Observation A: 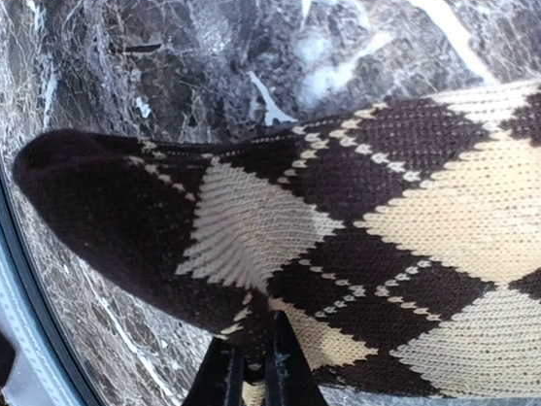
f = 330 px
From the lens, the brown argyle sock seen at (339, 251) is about 7.0 cm away.
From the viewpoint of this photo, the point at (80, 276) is 14.5 cm away.
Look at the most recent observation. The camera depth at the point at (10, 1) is 12.9 cm.
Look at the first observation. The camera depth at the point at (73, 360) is 18.3 cm.
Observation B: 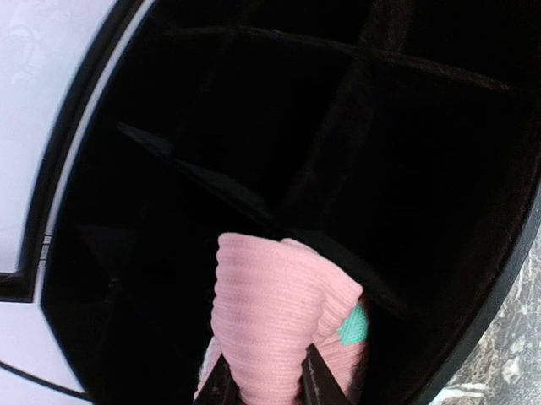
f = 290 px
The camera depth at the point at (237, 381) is 6.9 cm.
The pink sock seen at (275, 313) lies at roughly 7.3 cm from the camera.
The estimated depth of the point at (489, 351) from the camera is 10.8 cm.
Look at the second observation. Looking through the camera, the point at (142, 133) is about 18.9 cm away.
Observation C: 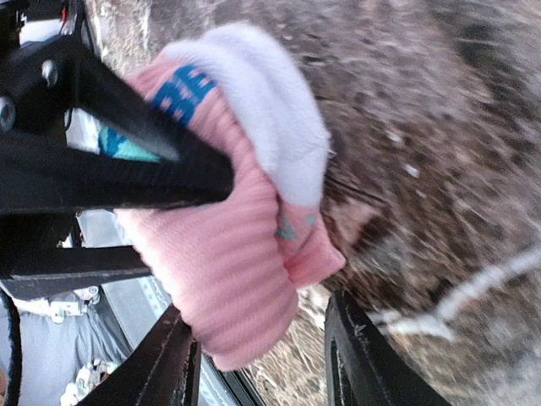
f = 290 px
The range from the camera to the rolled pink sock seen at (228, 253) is 6.9 cm.
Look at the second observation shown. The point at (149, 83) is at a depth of 18.7 cm.
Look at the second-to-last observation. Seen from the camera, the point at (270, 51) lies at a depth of 14.4 cm.
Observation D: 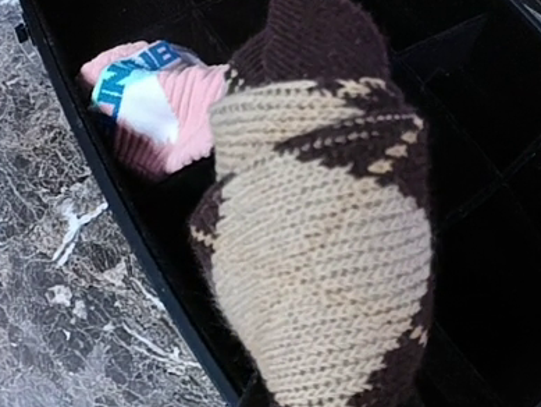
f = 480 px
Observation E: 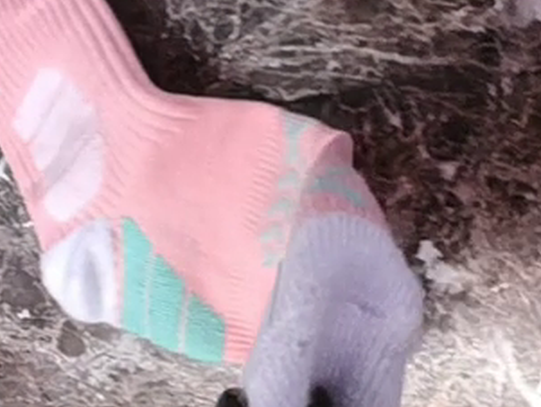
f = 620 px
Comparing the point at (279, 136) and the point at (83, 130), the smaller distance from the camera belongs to the point at (279, 136).
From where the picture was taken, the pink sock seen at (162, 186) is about 19.9 cm away.
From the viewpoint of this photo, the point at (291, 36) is 18.4 cm away.
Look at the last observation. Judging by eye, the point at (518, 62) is 15.7 cm from the camera.
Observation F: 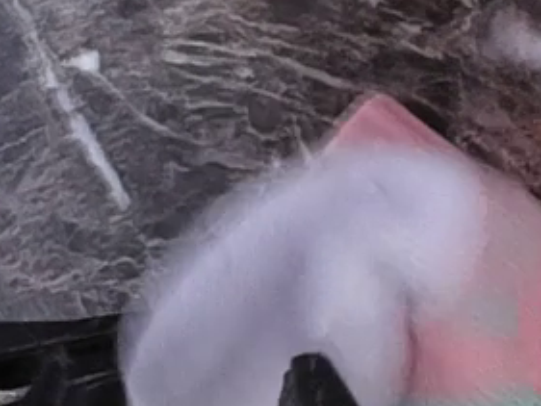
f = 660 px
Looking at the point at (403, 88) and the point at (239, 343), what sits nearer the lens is the point at (239, 343).
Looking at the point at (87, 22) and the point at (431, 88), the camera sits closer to the point at (431, 88).
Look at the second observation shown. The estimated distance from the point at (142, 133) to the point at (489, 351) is 25.5 cm.
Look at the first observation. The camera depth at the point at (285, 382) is 5.1 cm.
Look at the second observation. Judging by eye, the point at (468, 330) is 6.2 cm from the camera.
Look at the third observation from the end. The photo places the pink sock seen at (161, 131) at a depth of 21.7 cm.
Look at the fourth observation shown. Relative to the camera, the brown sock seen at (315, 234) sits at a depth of 6.3 cm.
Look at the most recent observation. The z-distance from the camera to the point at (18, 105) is 19.0 cm.
